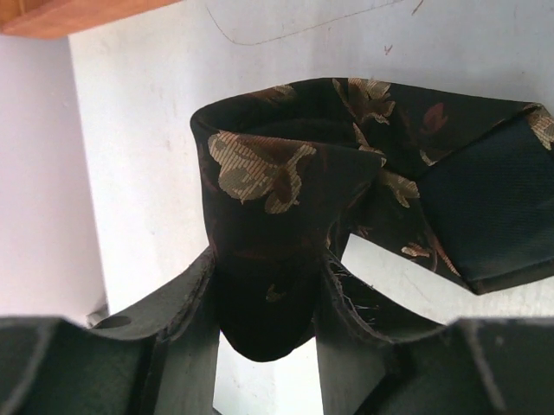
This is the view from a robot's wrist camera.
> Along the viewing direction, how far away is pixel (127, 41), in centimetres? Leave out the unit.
30.5
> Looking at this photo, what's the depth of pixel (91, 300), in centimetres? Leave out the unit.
52.5
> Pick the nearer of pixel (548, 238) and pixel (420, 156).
pixel (548, 238)
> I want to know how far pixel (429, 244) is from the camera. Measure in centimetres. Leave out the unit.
15.7
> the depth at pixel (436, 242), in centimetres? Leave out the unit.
15.4
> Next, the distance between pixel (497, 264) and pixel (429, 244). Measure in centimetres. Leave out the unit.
2.6
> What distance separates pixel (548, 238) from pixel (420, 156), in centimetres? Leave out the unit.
5.4
